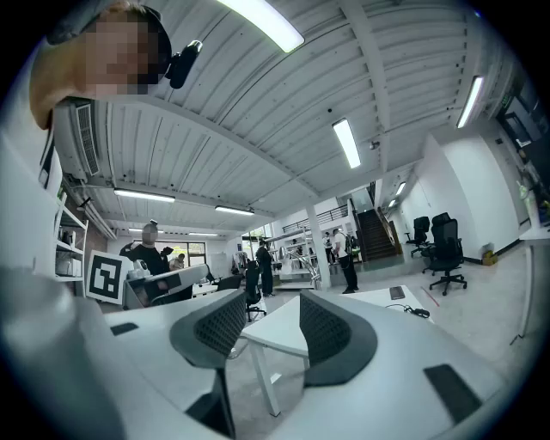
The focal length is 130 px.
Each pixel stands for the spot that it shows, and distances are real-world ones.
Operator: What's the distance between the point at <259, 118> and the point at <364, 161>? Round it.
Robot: The actual distance between the point at <259, 118> and the point at <364, 161> is close to 2.7 m.
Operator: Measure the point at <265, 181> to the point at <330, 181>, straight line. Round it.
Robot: The vector from the point at <265, 181> to the point at <330, 181> has a length of 1.9 m.
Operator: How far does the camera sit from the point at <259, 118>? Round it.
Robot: Seen from the camera, the point at <259, 118> lies at a depth of 1.5 m.
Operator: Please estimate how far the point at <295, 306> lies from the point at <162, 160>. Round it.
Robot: The distance separating the point at <295, 306> and the point at <162, 160> is roughly 2.9 m.
